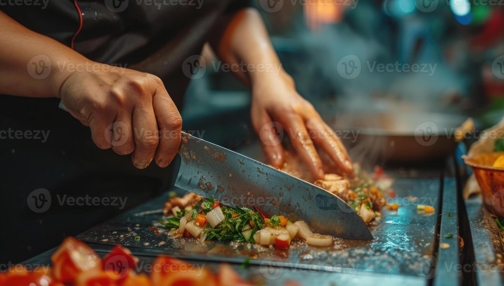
### What depth would a depth sensor at the camera report for the large chef knife at column 261, row 189?
1. 26.8 cm
2. 49.4 cm
3. 90.8 cm
4. 167.1 cm
2. 49.4 cm

### So which is further, the spot at pixel column 111, row 167 or the spot at pixel column 15, row 68?
1. the spot at pixel column 111, row 167
2. the spot at pixel column 15, row 68
1. the spot at pixel column 111, row 167

### How long would a straight line from the spot at pixel column 15, row 68 to the large chef knife at column 261, row 189 be?
1. 24.4 cm
2. 11.3 cm
1. 24.4 cm

### Could you check if the spot at pixel column 15, row 145 is closer to the camera than 30 cm?
1. Yes
2. No
2. No

### depth of the spot at pixel column 494, row 193
1. 27.3 cm
2. 166.7 cm
3. 49.9 cm
4. 91.2 cm
3. 49.9 cm

### For the log: distance between the spot at pixel column 15, row 145 and the spot at pixel column 111, row 167?
1. 9.9 cm
2. 5.1 cm
3. 37.0 cm
4. 19.2 cm
1. 9.9 cm

